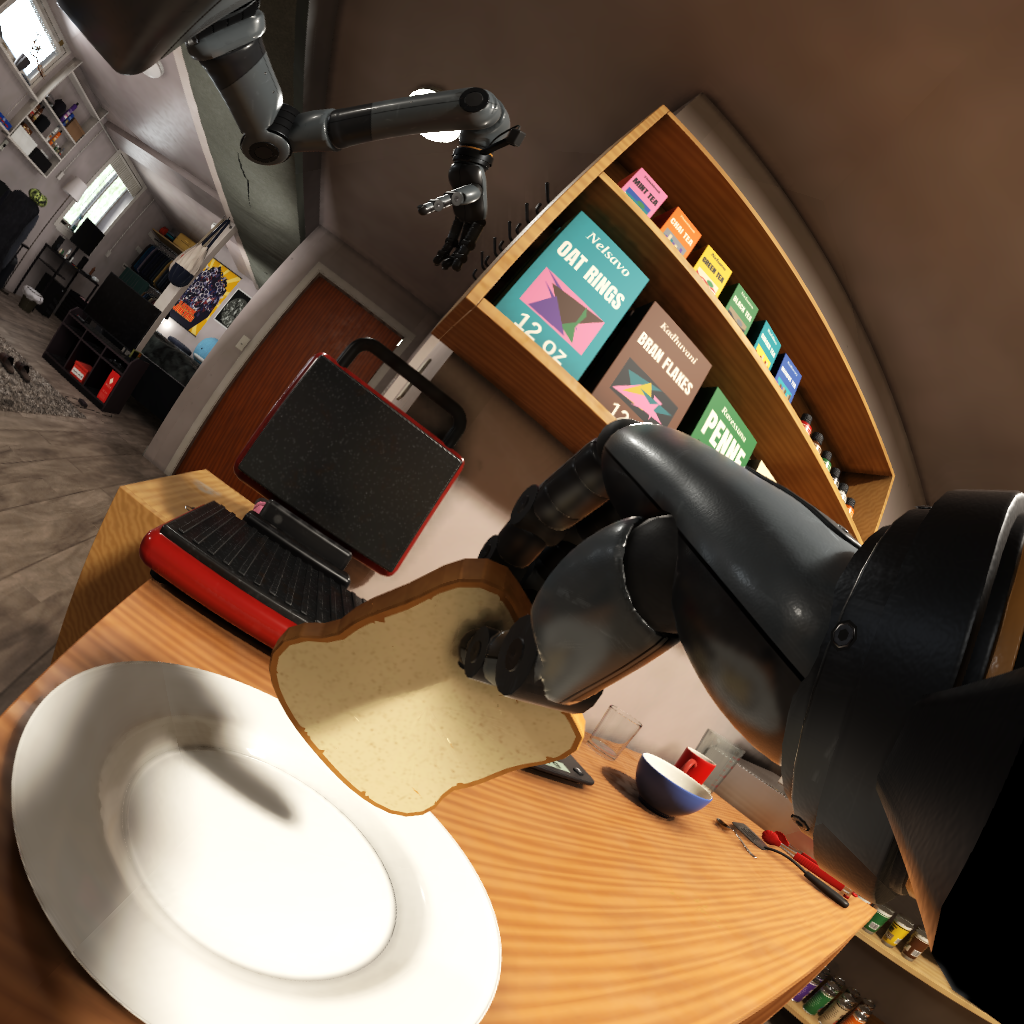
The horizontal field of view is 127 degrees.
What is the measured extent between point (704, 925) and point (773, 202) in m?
1.63

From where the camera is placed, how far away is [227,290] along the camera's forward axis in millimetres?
5240

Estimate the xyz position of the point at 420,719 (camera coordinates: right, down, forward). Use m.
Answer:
(-0.039, 0.088, 0.178)

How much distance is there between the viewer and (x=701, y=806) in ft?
1.92

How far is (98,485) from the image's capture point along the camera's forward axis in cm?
182.0

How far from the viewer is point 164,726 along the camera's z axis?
0.618 ft

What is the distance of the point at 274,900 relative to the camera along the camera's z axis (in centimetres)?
14.2

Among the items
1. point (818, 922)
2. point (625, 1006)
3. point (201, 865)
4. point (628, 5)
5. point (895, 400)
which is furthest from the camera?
point (895, 400)

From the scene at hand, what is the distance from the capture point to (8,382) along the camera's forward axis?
1581 mm

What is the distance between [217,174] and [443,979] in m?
4.41

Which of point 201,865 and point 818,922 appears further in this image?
point 818,922

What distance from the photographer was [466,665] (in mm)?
149

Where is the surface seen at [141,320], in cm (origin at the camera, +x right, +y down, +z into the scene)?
(-333.8, -172.5, 294.8)

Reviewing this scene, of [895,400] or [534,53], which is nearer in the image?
[534,53]

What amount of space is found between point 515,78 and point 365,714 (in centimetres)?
190.7

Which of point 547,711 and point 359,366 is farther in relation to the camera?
point 359,366

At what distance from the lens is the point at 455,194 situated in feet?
1.86

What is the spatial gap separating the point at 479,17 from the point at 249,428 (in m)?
3.18

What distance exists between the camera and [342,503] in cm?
62.9

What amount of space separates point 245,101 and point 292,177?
2475mm

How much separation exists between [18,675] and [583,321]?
4.926ft

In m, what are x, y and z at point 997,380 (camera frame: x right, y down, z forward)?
(1.681, -0.455, 0.904)

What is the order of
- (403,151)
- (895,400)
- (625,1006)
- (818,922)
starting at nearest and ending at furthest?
1. (625,1006)
2. (818,922)
3. (895,400)
4. (403,151)
